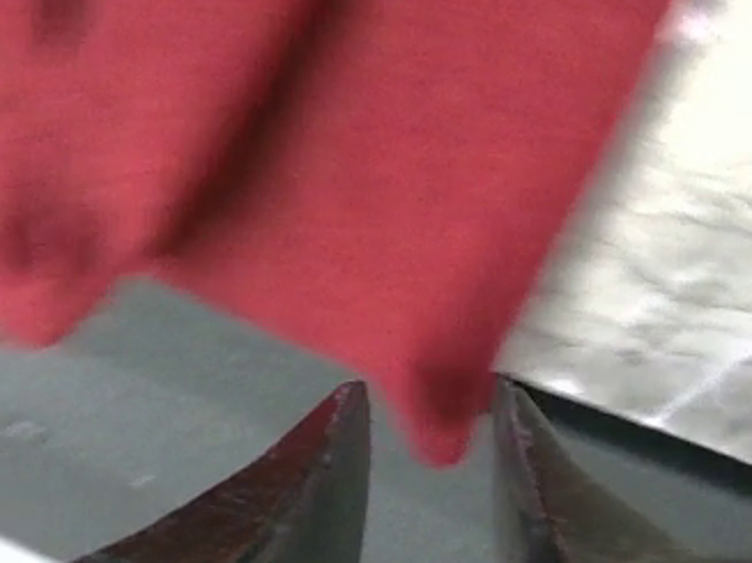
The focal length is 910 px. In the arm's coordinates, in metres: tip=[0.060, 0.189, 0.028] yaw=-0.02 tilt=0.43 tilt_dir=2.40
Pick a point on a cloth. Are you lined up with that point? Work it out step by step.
Cloth: at (265, 28)
Going straight down, the gripper lands at: (462, 348)
Offset right in the image ≈ -0.031 m
Offset up in the image ≈ 0.055 m
Image right, in the arm's axes = (cos(yaw), sin(yaw)) = (cos(-0.02), sin(-0.02)) = (1.000, -0.020)
Image up, in the arm's axes = (-sin(yaw), cos(yaw)) = (0.020, 1.000)
Move = offset right · image right + offset up · image up = -0.031 · (1.000, -0.020) + 0.055 · (0.020, 1.000) = (-0.030, 0.056) m
New position = tip + move = (0.060, 0.189) + (-0.030, 0.056) = (0.030, 0.245) m
Length of the move = √((-0.030)² + 0.056²) = 0.064 m
Lined up (within 0.02 m)? 0.064 ≥ 0.02, so no
